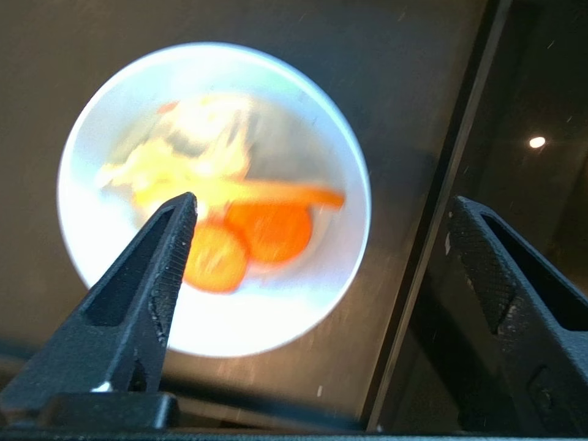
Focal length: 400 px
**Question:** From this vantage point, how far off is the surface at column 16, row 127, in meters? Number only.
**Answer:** 0.201

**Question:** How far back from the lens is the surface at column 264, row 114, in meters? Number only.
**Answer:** 0.173

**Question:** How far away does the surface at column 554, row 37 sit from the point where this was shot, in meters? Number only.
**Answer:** 0.180

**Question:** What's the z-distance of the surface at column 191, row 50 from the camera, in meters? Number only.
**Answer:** 0.148

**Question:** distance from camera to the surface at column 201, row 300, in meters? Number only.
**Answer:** 0.184

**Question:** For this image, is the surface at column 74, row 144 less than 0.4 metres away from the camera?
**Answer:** yes

